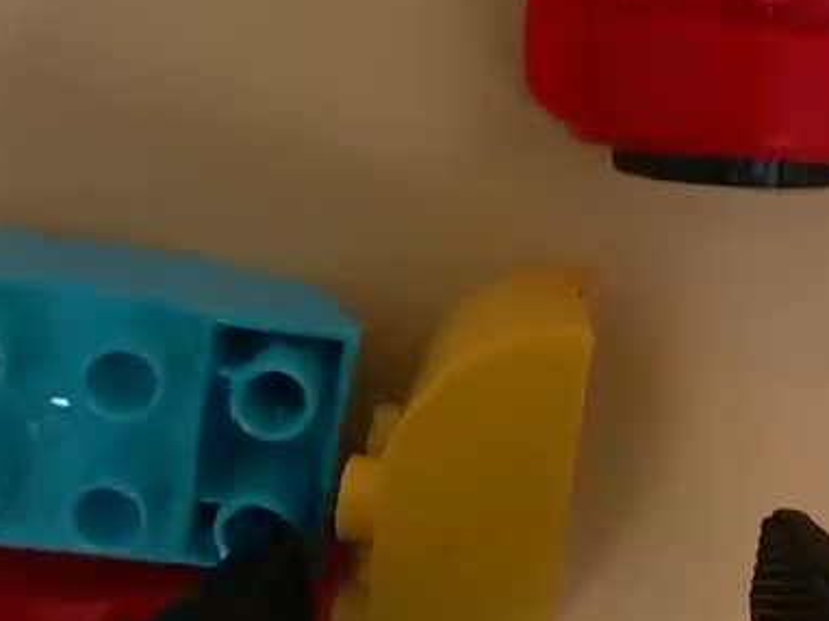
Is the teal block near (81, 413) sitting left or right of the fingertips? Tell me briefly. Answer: To grasp the teal block near (81, 413), the jaws have to slide left.
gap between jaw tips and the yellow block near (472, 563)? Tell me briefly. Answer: The yellow block near (472, 563) is located 10 millimetres from the end effector's fingertips.
